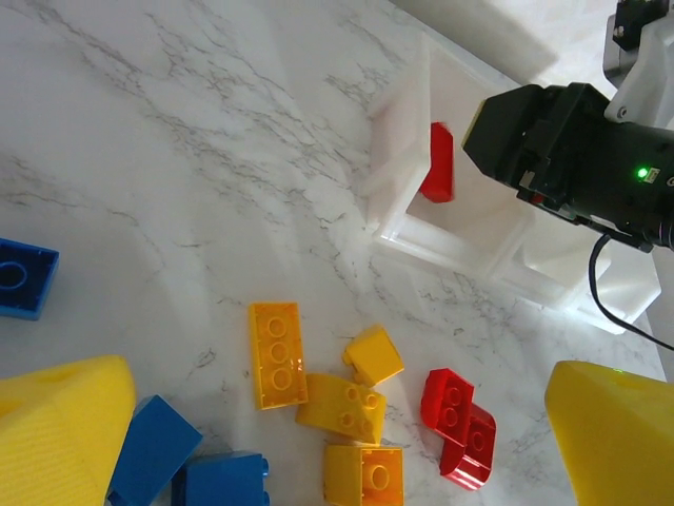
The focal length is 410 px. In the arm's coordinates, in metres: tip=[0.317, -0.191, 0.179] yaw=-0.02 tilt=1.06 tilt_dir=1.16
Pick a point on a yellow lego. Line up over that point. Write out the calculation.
Yellow lego: at (279, 374)
Spot straight below the gripper: (181, 406)
Error right in the picture ≈ 0.062 m
Error up in the picture ≈ 0.022 m
Picture right, in the arm's axes = (cos(yaw), sin(yaw)) = (cos(-0.02), sin(-0.02)) = (1.000, -0.020)
Picture up, in the arm's axes = (-sin(yaw), cos(yaw)) = (0.020, 1.000)
Move = error right × picture right + error up × picture up = 0.062 × (1.000, -0.020) + 0.022 × (0.020, 1.000) = (0.062, 0.021) m
Goal = tip + move = (0.317, -0.191) + (0.062, 0.021) = (0.379, -0.170) m
Distance to move = √(0.062² + 0.021²) = 0.065 m
Lined up before moving (within 0.02 m)? 0.065 ≥ 0.02, so no
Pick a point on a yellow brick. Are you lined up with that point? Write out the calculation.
Yellow brick: at (373, 355)
Spot straight below the gripper: (181, 406)
Error right in the picture ≈ 0.125 m
Error up in the picture ≈ 0.040 m
Picture right, in the arm's axes = (cos(yaw), sin(yaw)) = (cos(-0.02), sin(-0.02)) = (1.000, -0.020)
Picture up, in the arm's axes = (-sin(yaw), cos(yaw)) = (0.020, 1.000)
Move = error right × picture right + error up × picture up = 0.125 × (1.000, -0.020) + 0.040 × (0.020, 1.000) = (0.126, 0.037) m
Goal = tip + move = (0.317, -0.191) + (0.126, 0.037) = (0.443, -0.154) m
Distance to move = √(0.126² + 0.037²) = 0.131 m
Lined up (within 0.02 m)? 0.131 ≥ 0.02, so no
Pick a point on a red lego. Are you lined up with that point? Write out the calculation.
Red lego: at (436, 189)
Spot straight below the gripper: (181, 406)
Error right in the picture ≈ 0.186 m
Error up in the picture ≈ 0.188 m
Picture right, in the arm's axes = (cos(yaw), sin(yaw)) = (cos(-0.02), sin(-0.02)) = (1.000, -0.020)
Picture up, in the arm's axes = (-sin(yaw), cos(yaw)) = (0.020, 1.000)
Move = error right × picture right + error up × picture up = 0.186 × (1.000, -0.020) + 0.188 × (0.020, 1.000) = (0.190, 0.184) m
Goal = tip + move = (0.317, -0.191) + (0.190, 0.184) = (0.507, -0.007) m
Distance to move = √(0.190² + 0.184²) = 0.264 m
Lined up (within 0.02 m)? 0.264 ≥ 0.02, so no
